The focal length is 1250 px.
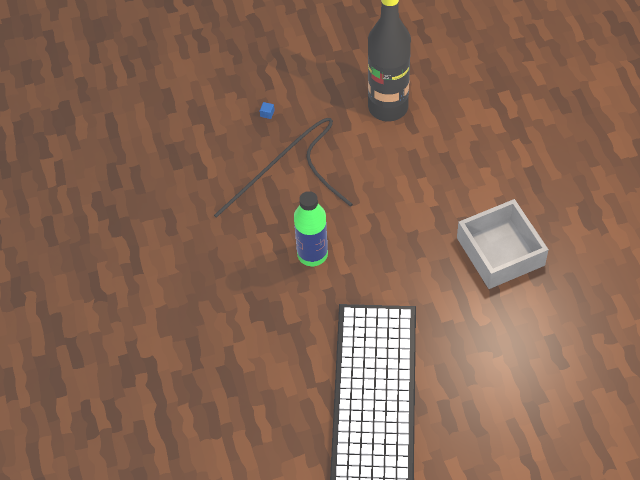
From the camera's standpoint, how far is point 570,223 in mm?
2199

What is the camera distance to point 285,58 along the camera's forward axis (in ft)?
7.978

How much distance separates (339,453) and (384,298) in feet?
0.984

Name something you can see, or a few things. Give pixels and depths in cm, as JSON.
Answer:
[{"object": "bottle", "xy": [310, 230], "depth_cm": 207.4}]

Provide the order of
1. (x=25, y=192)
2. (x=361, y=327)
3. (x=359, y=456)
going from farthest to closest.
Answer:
(x=25, y=192) → (x=361, y=327) → (x=359, y=456)

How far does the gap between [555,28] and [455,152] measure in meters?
0.368

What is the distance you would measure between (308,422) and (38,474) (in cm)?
43.6

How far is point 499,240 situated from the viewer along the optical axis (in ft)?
7.156

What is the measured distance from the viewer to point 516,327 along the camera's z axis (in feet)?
6.855

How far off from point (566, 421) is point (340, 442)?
36.4 centimetres

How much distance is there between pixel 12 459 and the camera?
1991 millimetres

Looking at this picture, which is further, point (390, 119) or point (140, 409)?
point (390, 119)

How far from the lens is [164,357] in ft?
6.830

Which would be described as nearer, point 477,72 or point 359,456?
point 359,456

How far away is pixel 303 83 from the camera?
2.396 metres

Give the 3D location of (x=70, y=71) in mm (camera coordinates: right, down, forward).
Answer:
(-487, -329, 2433)

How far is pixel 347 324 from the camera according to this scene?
82.06 inches

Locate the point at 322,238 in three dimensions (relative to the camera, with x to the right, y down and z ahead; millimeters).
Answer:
(4, -3, 2111)
